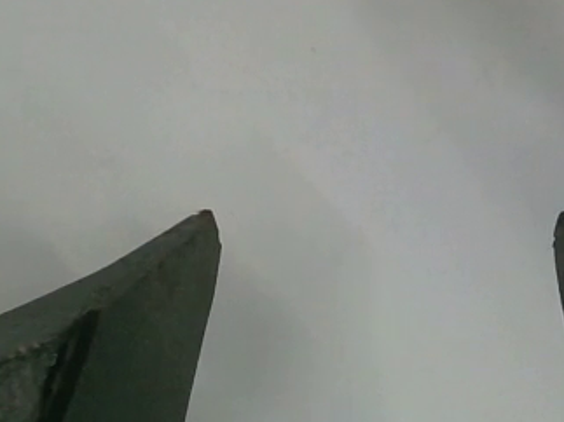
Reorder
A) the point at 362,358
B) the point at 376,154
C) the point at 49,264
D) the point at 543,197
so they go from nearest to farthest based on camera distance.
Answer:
the point at 49,264, the point at 362,358, the point at 376,154, the point at 543,197

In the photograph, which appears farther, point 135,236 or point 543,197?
point 543,197

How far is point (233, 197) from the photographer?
0.736ft

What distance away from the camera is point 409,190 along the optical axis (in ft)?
0.818

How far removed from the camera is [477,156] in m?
0.265

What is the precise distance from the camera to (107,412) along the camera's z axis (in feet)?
0.335

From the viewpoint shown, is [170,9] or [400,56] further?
[400,56]

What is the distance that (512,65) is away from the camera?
0.285 metres

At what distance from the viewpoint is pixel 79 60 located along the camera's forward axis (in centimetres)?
21.8

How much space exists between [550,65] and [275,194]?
0.501 ft

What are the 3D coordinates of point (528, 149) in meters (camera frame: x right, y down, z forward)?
(0.104, -0.026, 0.276)

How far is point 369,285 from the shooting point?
23.3 centimetres

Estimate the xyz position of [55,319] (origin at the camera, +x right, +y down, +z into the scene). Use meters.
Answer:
(-0.029, 0.014, 0.096)

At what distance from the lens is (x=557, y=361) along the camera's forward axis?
25.4cm

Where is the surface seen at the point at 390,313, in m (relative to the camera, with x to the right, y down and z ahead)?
(0.037, 0.035, 0.234)

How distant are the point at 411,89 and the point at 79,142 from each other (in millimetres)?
123

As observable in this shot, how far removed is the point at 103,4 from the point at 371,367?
146mm

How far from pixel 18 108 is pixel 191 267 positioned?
99mm

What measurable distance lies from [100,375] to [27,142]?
12.5 cm

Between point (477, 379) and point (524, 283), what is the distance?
4.4 centimetres

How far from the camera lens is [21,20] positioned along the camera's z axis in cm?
21.5

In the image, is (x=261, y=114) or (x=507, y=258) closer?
(x=261, y=114)

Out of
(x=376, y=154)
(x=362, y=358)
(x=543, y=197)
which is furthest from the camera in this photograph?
(x=543, y=197)
